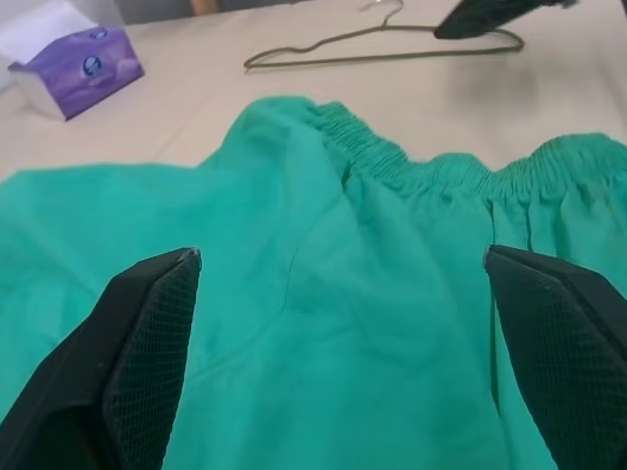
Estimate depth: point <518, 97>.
around 347 mm
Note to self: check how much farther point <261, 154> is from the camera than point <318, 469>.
around 131 mm
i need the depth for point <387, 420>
around 179 mm
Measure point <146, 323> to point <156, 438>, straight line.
around 19 mm
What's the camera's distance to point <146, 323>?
around 71 mm
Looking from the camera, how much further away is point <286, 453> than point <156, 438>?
around 106 mm
